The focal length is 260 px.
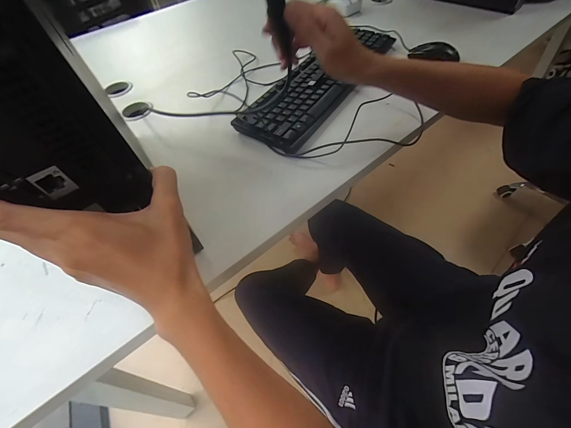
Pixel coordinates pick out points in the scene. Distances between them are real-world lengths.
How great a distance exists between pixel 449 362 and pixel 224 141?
44.0 centimetres

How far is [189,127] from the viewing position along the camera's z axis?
50.2cm

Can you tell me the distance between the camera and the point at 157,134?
50.2 cm

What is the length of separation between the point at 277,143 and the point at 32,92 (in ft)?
1.048

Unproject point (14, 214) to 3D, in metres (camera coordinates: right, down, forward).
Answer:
(-0.175, 0.001, 0.169)

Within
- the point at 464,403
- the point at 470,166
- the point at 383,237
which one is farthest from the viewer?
the point at 470,166

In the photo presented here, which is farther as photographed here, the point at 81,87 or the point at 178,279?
the point at 178,279

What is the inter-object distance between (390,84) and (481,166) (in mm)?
1224

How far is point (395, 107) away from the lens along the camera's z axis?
0.495 metres

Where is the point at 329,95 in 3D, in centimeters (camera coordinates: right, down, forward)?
(8.2, -21.8, 48.2)

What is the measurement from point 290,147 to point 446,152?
108.9 centimetres

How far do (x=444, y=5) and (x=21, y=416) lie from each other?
1.224 m

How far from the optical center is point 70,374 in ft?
0.879

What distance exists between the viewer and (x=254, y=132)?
45.3 cm

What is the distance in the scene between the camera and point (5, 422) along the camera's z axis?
252mm

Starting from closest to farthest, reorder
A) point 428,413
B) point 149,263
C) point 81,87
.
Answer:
point 81,87 → point 149,263 → point 428,413

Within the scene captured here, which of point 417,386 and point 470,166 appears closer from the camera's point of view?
point 417,386

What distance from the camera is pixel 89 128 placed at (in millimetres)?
182

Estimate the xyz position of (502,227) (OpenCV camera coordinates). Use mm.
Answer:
(919, 59, 1111)

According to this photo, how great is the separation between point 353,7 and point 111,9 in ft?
2.694

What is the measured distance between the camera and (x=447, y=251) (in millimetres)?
1148

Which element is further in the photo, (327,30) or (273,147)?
(273,147)

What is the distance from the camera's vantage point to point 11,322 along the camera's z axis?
313 millimetres
